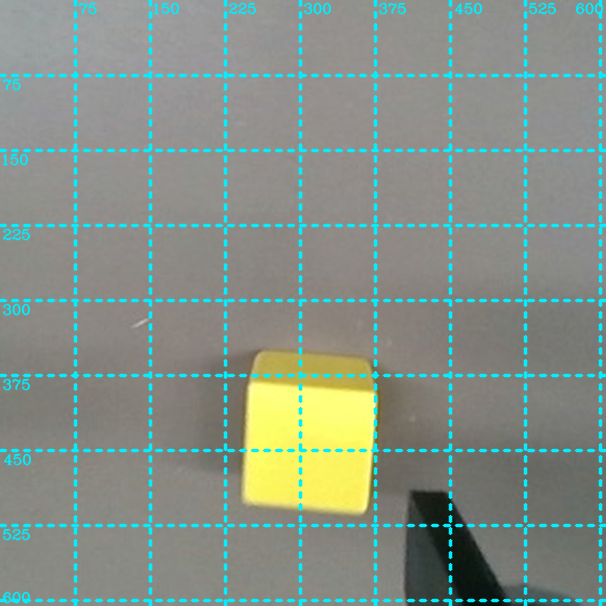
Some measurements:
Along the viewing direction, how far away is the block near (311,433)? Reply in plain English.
Estimated at 31.5 cm.
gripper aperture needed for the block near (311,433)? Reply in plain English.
About 5.1 cm.
